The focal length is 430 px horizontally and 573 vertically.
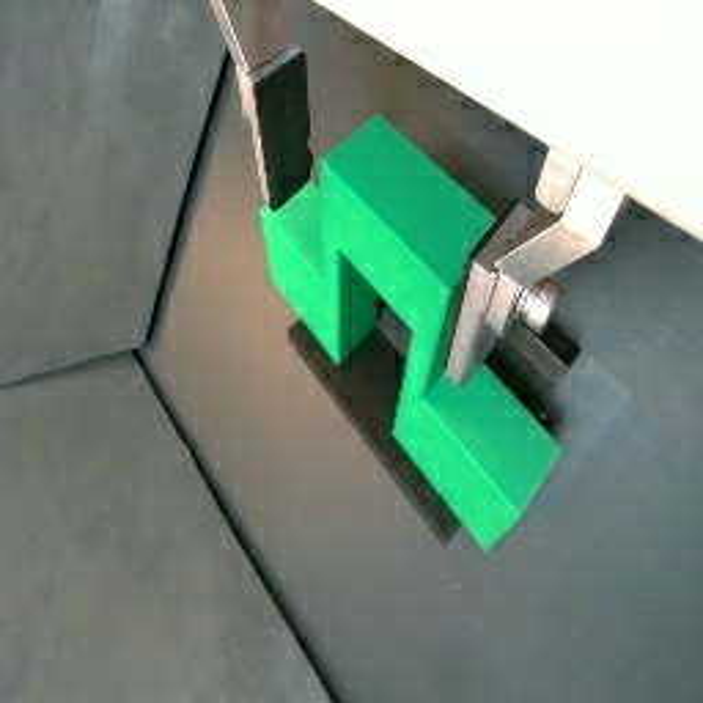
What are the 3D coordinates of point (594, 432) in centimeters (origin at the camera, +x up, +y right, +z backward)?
(-2.8, 11.6, -19.6)

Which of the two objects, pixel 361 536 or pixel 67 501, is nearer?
pixel 361 536

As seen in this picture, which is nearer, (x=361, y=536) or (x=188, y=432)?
(x=361, y=536)

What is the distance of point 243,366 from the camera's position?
0.320 meters

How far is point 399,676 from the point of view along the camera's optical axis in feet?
0.873

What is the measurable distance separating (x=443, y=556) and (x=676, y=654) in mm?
106

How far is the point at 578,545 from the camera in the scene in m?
0.203

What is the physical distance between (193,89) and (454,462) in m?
0.262

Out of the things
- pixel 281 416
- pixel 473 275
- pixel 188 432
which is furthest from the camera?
pixel 188 432

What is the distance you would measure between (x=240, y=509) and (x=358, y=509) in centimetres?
11.1

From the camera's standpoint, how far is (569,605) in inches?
8.19

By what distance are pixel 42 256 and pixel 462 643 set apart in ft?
1.224

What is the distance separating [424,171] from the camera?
154mm

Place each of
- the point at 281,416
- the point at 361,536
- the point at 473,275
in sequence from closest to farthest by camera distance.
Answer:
the point at 473,275
the point at 361,536
the point at 281,416

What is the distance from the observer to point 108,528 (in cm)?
33.6

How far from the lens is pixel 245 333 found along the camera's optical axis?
31.5 cm

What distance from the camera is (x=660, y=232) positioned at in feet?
0.579

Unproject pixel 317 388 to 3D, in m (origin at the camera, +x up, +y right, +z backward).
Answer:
(-0.018, -0.017, -0.283)

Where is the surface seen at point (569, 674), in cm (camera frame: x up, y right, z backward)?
(-12.0, 11.2, -21.0)

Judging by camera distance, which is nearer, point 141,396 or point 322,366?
point 322,366

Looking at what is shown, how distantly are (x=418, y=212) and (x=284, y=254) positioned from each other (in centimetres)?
9.4

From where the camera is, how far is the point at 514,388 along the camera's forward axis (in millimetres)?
209

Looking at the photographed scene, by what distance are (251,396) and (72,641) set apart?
0.608 feet
